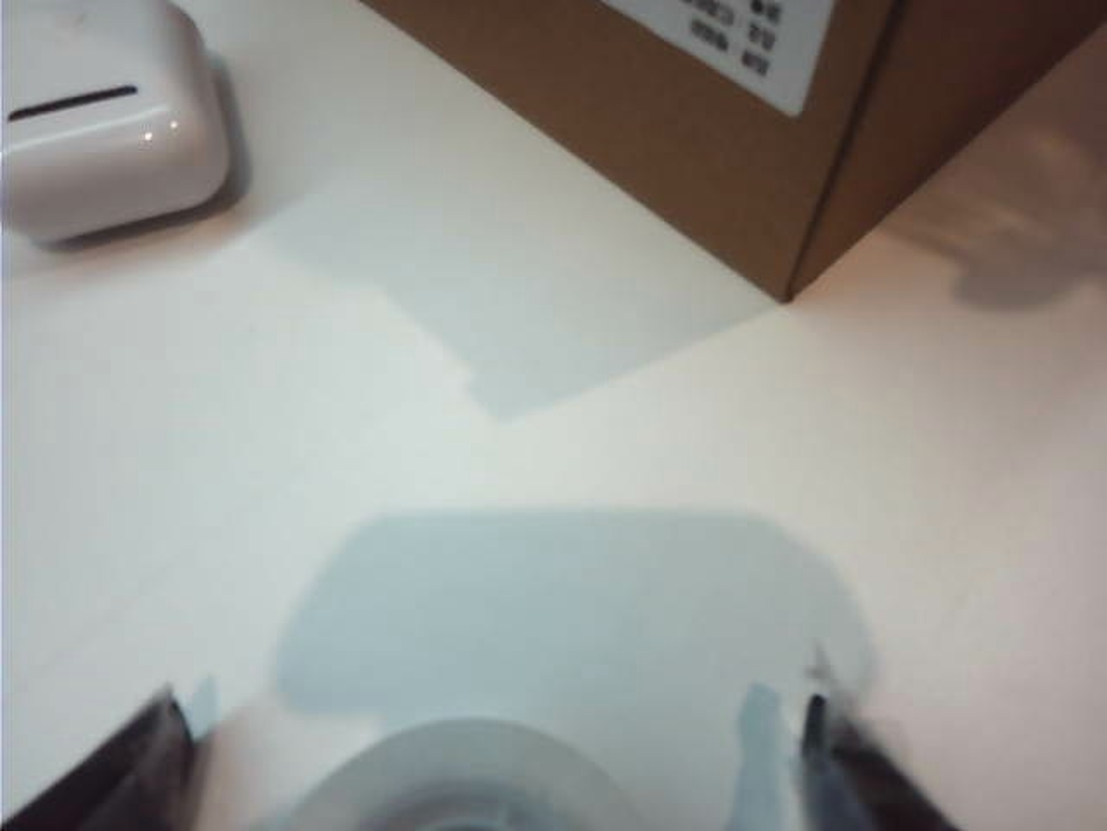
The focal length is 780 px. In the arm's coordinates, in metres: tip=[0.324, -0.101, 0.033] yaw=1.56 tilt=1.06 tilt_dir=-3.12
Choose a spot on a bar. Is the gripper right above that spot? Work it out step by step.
Bar: at (75, 103)
Going straight down, the gripper lands at: (492, 734)
Gap right in the picture: about -0.072 m
Gap up in the picture: about 0.092 m
Picture right, in the arm's axes = (cos(yaw), sin(yaw)) = (cos(1.56), sin(1.56)) = (0.011, 1.000)
Picture up, in the arm's axes = (-sin(yaw), cos(yaw)) = (-1.000, 0.011)
Move = gap right * picture right + gap up * picture up = -0.072 * (0.011, 1.000) + 0.092 * (-1.000, 0.011) = (-0.093, -0.071) m
New position = tip + move = (0.324, -0.101) + (-0.093, -0.071) = (0.231, -0.172) m
Length of the move = sqrt((-0.093)^2 + (-0.071)^2) = 0.117 m
Lined up (within 0.02 m)? 0.117 >= 0.02, so no
